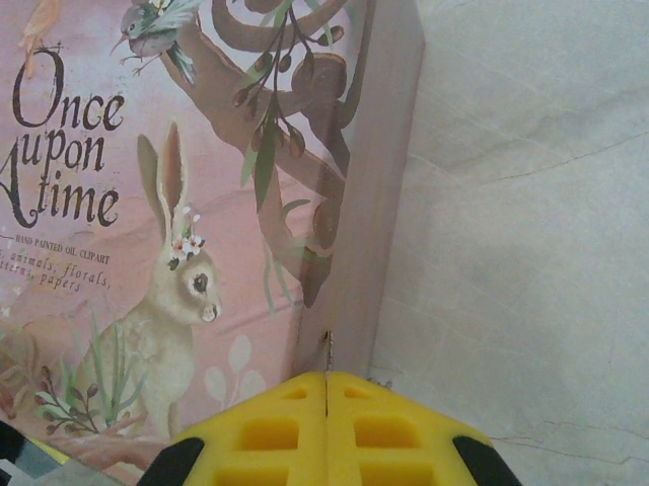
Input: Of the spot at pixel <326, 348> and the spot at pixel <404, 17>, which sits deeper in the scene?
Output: The spot at pixel <404, 17>.
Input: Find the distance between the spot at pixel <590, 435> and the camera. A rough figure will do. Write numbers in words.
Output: One hundred thirty-six millimetres.
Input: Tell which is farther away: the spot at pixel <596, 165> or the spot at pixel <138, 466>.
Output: The spot at pixel <596, 165>.
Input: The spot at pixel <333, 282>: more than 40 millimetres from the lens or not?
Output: Yes.
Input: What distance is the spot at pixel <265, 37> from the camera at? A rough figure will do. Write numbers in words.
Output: Ninety-three millimetres.
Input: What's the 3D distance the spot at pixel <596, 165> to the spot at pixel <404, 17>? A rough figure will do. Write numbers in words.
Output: Eighty-six millimetres.
